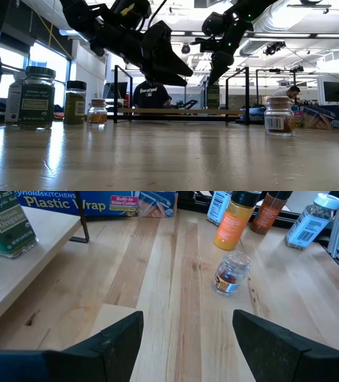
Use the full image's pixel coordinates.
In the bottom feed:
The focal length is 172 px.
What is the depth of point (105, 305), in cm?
22.4
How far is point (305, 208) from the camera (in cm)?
35.5
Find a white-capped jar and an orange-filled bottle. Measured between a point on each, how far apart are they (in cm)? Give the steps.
White-capped jar: at (310, 223), depth ~ 34.7 cm
Orange-filled bottle: at (236, 223), depth ~ 30.9 cm
Difference in the image plane ~ 16.8 cm
Depth difference = 34.7 - 30.9 = 3.8 cm
Total distance = sqrt(difference in the image plane**2 + depth difference**2) = sqrt(16.8**2 + 3.8**2) = 17.2 cm
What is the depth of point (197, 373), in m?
0.185
